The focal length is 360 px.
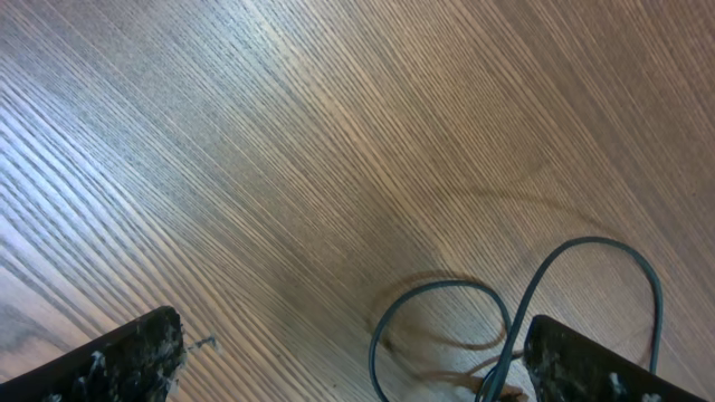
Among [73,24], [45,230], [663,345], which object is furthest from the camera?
[663,345]

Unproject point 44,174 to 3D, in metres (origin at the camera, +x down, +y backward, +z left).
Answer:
(-0.016, -0.216, 0.189)

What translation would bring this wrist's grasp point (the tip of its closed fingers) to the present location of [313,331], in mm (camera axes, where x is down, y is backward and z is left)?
(57, -160, 31)

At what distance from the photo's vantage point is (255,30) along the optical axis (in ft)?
0.683

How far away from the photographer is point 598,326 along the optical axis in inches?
10.91

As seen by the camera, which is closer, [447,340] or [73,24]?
[73,24]

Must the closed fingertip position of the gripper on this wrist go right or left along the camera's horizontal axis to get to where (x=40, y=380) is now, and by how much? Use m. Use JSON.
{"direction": "left", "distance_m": 0.050}

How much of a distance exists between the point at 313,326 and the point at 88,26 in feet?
0.745

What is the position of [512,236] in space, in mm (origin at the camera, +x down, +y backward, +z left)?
(24, -253, -107)

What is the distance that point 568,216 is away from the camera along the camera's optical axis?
9.96 inches

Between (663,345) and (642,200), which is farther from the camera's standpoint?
(663,345)

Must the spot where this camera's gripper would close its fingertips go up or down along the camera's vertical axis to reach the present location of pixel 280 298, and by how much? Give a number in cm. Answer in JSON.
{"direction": "down", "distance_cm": 3.2}

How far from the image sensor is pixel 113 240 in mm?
229

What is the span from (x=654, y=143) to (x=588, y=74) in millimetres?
71

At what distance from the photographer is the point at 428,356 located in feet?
0.883

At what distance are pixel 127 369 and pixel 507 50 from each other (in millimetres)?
242

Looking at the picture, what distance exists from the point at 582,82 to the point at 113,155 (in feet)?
0.976

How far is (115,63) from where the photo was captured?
8.08 inches

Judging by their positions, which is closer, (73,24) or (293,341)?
(73,24)

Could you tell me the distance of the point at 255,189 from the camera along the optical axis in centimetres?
22.9

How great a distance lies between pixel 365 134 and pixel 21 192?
0.212m

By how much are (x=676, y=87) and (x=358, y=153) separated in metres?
0.217

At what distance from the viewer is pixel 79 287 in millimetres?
234

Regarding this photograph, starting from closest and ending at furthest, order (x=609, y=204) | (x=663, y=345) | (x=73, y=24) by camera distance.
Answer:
(x=73, y=24), (x=609, y=204), (x=663, y=345)

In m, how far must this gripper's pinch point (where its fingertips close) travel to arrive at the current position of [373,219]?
0.147

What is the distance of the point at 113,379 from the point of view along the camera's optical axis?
0.070 meters

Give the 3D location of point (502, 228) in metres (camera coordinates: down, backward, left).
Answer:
(0.018, -0.251, -0.100)
